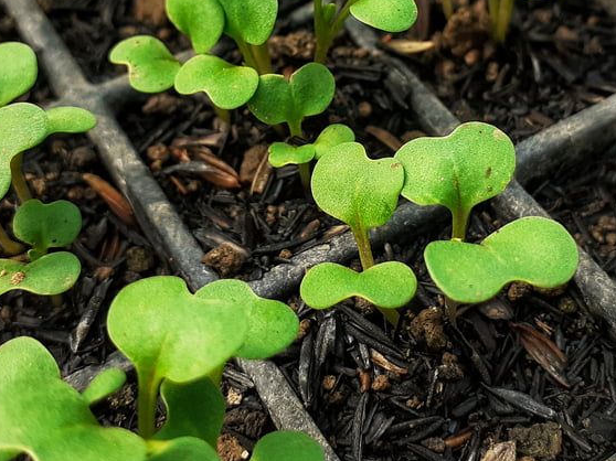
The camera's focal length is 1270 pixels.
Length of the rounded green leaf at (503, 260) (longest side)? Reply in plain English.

About 0.8 in.

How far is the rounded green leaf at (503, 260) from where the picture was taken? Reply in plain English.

Roughly 6.9 in from the viewpoint.

